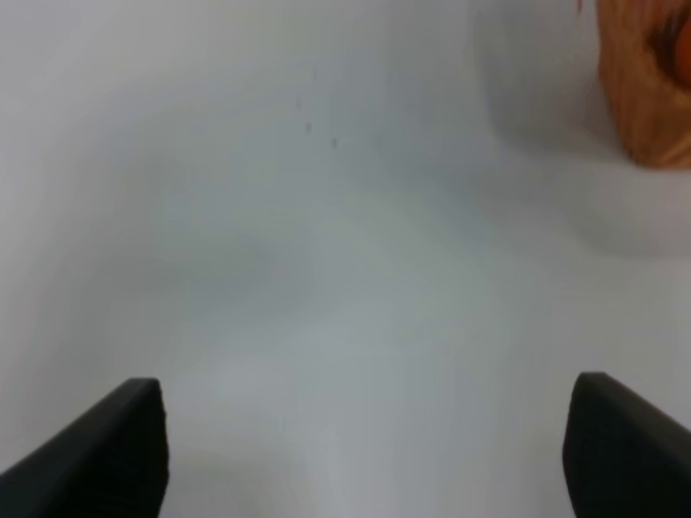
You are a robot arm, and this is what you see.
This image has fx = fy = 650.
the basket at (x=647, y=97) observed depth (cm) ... 42
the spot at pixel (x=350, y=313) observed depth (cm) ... 41
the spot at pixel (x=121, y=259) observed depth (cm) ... 42
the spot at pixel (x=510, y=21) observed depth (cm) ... 54
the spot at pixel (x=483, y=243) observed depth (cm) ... 44
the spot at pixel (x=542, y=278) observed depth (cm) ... 42
